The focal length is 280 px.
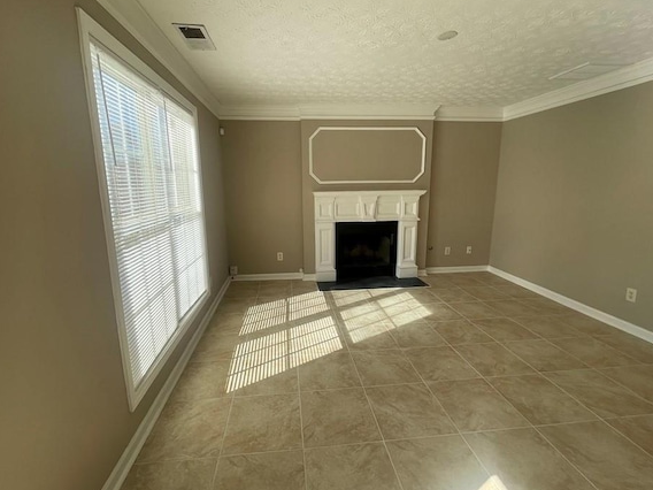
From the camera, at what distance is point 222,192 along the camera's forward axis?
382cm

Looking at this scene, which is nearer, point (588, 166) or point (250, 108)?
point (588, 166)

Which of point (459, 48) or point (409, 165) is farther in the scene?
point (409, 165)

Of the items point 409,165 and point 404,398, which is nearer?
point 404,398

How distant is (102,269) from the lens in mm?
1250

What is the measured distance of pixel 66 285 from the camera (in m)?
1.03

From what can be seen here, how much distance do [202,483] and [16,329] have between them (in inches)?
43.7

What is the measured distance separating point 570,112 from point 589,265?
172cm

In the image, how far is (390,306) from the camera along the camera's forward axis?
11.2 ft

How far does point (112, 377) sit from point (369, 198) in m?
3.50

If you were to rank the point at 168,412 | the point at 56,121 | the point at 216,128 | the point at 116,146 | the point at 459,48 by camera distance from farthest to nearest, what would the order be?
the point at 216,128
the point at 459,48
the point at 168,412
the point at 116,146
the point at 56,121

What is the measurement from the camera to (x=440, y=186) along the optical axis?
4.41 metres

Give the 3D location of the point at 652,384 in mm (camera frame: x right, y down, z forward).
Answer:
(2296, 985, 2148)

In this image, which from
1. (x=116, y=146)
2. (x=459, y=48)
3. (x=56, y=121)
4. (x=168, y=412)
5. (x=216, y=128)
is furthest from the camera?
(x=216, y=128)

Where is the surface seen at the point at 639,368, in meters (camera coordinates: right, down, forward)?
(2.40, 0.95, 2.33)

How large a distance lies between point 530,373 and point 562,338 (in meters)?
0.81

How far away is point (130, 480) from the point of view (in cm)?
136

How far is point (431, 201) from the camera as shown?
443cm

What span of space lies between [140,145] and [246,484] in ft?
6.34

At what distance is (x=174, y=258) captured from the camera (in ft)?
6.92

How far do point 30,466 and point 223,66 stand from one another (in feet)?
9.21

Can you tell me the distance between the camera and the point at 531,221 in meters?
3.90

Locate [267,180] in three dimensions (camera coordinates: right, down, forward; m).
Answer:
(-0.87, -0.94, 4.01)
